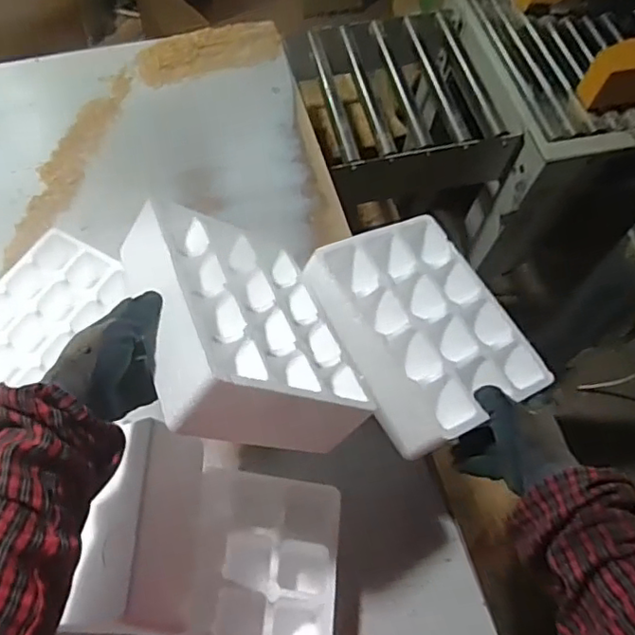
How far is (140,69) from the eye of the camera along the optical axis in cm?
108.2

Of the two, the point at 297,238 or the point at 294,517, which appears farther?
the point at 297,238

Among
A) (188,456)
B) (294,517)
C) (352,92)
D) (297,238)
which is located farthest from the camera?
(352,92)

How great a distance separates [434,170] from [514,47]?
275 mm

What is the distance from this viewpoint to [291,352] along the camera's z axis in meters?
0.508

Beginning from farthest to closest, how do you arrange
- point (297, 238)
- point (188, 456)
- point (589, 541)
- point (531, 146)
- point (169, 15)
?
1. point (169, 15)
2. point (531, 146)
3. point (297, 238)
4. point (188, 456)
5. point (589, 541)

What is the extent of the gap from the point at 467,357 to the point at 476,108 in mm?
812

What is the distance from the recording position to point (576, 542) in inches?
18.51

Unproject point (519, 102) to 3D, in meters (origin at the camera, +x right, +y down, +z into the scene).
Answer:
(0.375, -0.407, 1.234)

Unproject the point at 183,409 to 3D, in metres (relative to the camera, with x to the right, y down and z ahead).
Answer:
(-0.103, 0.071, 0.416)

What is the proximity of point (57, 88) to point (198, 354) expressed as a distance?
85.6 cm

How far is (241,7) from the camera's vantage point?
87.97 inches

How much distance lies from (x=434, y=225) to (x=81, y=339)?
0.461 m

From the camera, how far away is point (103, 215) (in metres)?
0.898

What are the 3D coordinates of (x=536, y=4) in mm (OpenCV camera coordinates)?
(435, -639, 1346)

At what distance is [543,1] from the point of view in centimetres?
134.0

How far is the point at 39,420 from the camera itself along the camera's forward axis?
353 millimetres

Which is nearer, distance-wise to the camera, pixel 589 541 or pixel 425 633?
pixel 589 541

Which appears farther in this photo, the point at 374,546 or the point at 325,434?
the point at 374,546

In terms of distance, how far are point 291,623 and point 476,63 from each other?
112.2cm

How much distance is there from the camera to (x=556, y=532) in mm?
482

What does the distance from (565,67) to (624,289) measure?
0.518m

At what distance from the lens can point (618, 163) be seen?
1.220 meters
